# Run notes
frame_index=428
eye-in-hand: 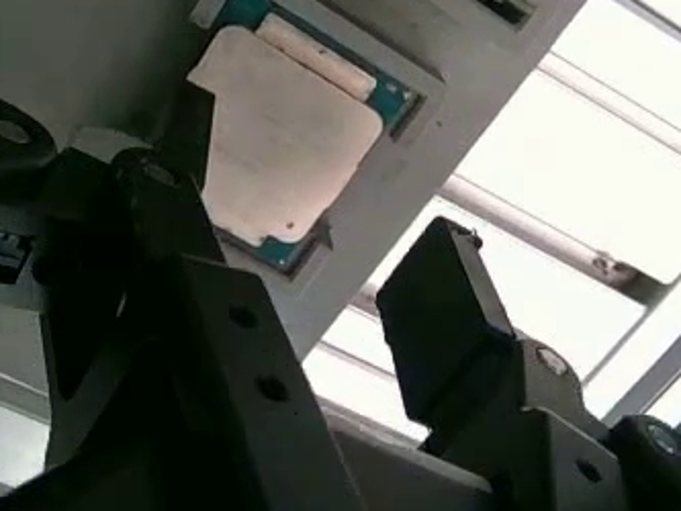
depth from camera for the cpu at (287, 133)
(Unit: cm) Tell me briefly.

17.9 centimetres from the camera.

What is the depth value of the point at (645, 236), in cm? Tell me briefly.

22.6 centimetres from the camera.

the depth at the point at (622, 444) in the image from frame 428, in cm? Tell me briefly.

Maybe 11.8 centimetres.

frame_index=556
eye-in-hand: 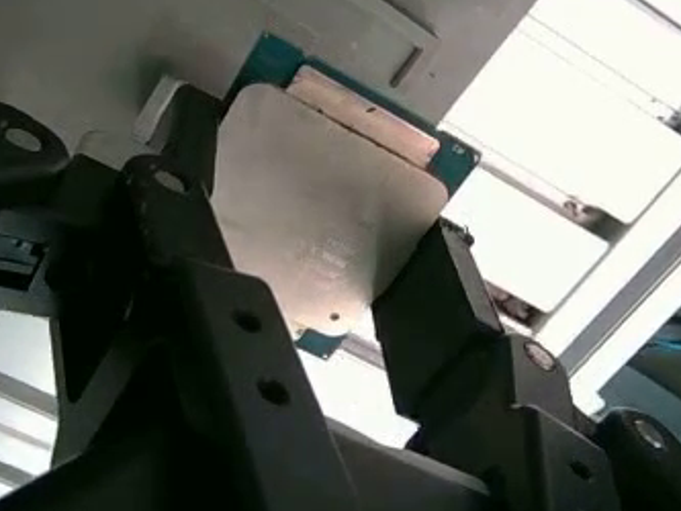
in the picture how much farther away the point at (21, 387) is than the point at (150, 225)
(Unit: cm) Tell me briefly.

18.4 centimetres farther.

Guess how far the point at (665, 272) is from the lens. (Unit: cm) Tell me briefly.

Somewhere near 27.8 centimetres.

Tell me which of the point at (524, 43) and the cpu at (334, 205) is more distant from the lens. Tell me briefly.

That would be the point at (524, 43).

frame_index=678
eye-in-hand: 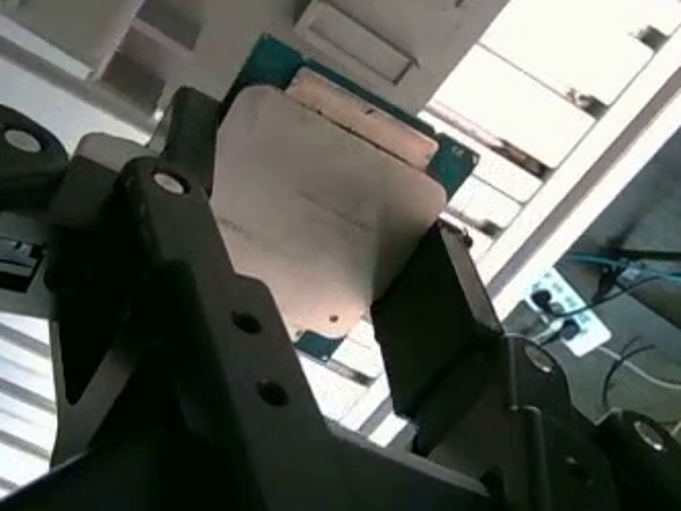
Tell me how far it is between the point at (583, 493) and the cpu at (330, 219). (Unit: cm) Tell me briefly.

About 7.0 centimetres apart.

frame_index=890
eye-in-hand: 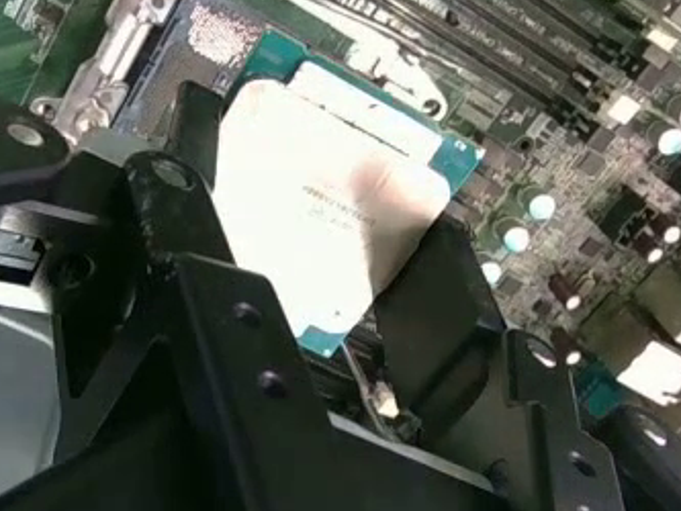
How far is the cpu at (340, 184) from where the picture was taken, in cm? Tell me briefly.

It's roughly 14.7 centimetres from the lens.

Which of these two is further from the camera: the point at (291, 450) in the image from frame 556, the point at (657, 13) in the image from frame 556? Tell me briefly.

the point at (657, 13) in the image from frame 556

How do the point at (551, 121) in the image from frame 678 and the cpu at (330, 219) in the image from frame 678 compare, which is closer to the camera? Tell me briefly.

The cpu at (330, 219) in the image from frame 678.

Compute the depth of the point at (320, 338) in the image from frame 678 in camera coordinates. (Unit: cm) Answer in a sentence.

The point at (320, 338) in the image from frame 678 sits about 16.3 centimetres away.

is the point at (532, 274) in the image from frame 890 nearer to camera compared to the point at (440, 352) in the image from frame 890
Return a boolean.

False

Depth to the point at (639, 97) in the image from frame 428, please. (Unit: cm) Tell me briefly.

The depth is 20.8 centimetres.

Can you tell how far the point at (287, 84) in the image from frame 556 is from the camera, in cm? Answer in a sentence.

The camera is 13.7 centimetres from the point at (287, 84) in the image from frame 556.

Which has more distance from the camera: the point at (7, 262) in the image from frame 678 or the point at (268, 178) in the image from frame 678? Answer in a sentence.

The more distant is the point at (268, 178) in the image from frame 678.

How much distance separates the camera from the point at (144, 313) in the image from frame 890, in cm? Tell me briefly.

Looks like 9.5 centimetres.

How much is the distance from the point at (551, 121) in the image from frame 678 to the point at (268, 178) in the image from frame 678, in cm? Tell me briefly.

Around 28.7 centimetres, point to point.

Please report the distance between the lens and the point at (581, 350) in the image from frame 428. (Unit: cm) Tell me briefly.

It's roughly 24.4 centimetres from the lens.

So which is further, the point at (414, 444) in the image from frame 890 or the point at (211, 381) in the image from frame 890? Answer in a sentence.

The point at (414, 444) in the image from frame 890 lies farther out.

